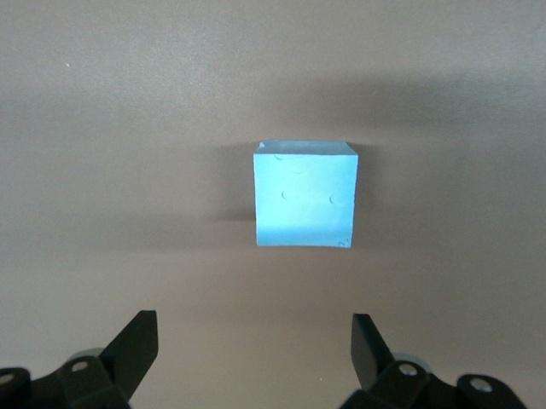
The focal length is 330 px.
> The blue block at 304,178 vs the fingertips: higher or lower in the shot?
In the shot, the blue block at 304,178 appears higher than the fingertips.
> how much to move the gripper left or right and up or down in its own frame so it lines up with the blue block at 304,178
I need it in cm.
It's 2.7 centimetres right and 7.7 centimetres up in the gripper's frame.
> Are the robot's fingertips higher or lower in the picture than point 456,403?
In the picture, the robot's fingertips appear higher than point 456,403.
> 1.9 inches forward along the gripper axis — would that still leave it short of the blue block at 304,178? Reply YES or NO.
NO
